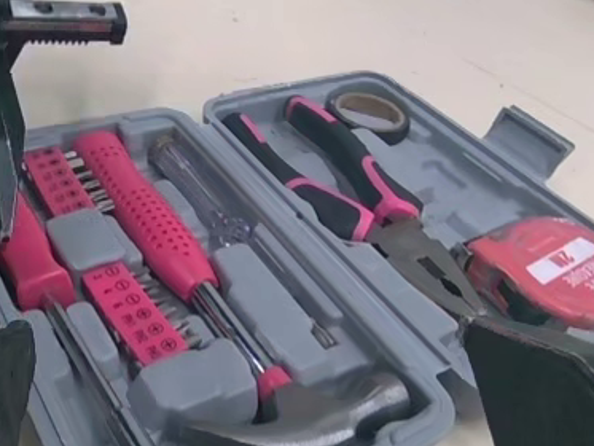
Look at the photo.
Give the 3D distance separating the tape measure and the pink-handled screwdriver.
about 7.6 inches
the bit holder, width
about 0.7 inches
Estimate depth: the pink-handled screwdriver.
about 8.6 inches
